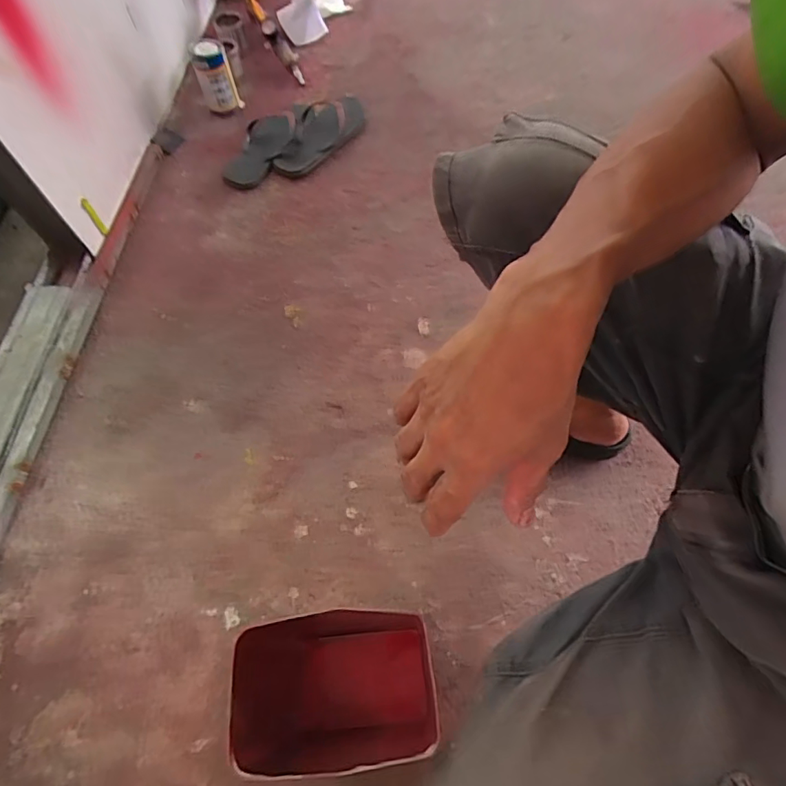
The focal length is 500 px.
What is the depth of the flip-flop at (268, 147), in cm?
105.9
